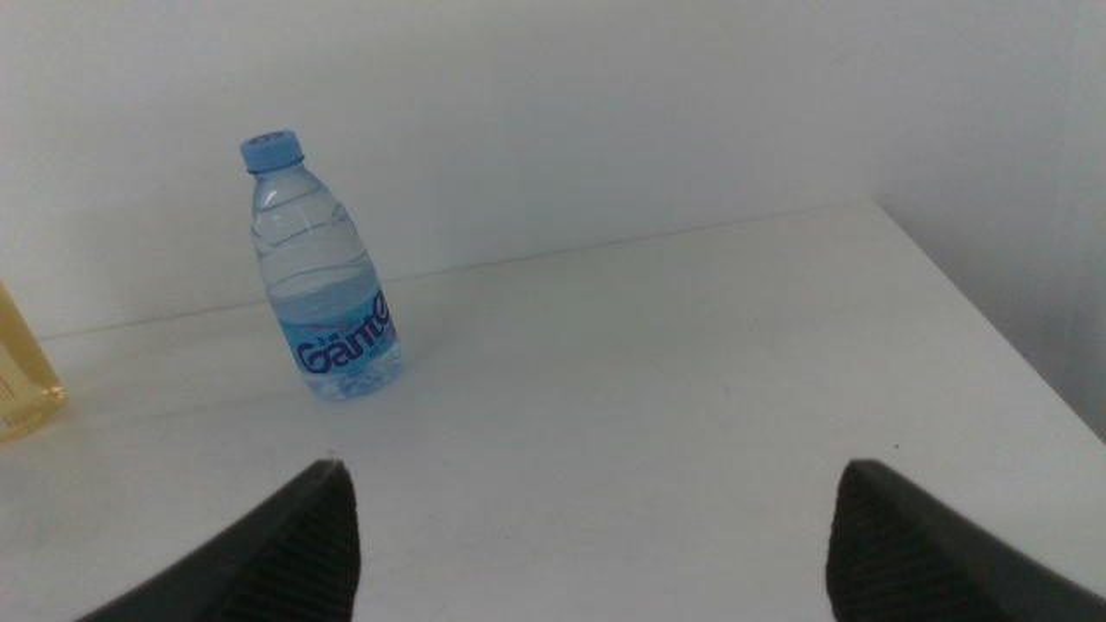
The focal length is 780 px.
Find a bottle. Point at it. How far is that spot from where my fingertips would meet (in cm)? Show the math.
Where the fingertips would meet: at (589, 525), depth ≈ 11.9 cm
Bottle: at (324, 291), depth ≈ 46.9 cm
Ahead = object depth − fingertip depth = 46.9 − 11.9 = 35.0 cm
Right of the fingertips ≈ -13.8 cm
Down from the fingertips ≈ -4.6 cm
Distance = √(ahead² + right² + down²) = √(35.0² + (-13.8)² + (-4.6)²) = 37.9 cm
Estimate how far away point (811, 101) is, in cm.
59.1
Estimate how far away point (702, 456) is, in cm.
39.0
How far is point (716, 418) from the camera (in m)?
0.416
